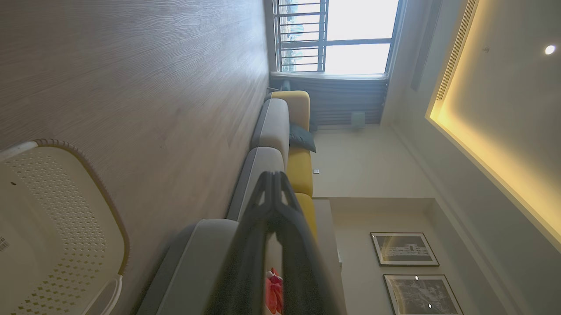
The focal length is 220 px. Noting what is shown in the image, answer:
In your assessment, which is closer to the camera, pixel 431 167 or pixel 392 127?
pixel 431 167

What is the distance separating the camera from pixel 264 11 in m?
3.120

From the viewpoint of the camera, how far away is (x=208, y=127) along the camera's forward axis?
1.186 metres

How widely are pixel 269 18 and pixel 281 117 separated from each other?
1826mm

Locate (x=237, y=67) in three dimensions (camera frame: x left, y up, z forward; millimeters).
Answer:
(335, 691, 1765)

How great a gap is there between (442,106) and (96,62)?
3685mm

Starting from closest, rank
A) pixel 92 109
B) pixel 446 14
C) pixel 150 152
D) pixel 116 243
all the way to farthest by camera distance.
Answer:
pixel 116 243
pixel 92 109
pixel 150 152
pixel 446 14

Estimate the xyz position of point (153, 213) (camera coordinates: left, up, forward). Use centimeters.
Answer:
(42.8, -21.7, 72.5)

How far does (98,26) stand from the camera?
1.732 ft

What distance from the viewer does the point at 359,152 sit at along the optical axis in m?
3.229

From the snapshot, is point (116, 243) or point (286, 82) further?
point (286, 82)

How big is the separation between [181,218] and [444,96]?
351.6 cm

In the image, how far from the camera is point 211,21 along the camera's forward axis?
48.80 inches

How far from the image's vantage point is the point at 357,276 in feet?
6.639

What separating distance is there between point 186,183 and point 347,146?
112.98 inches

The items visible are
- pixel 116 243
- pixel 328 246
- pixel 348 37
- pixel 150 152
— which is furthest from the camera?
pixel 348 37

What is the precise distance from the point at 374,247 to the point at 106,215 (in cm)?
247.7

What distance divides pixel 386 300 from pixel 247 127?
200.4cm

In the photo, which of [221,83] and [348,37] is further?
[348,37]

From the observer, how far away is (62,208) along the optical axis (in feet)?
1.266

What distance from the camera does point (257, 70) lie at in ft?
8.347

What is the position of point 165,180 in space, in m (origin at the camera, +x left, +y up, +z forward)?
(0.422, -0.114, 0.797)

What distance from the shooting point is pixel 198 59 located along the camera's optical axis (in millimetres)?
1075
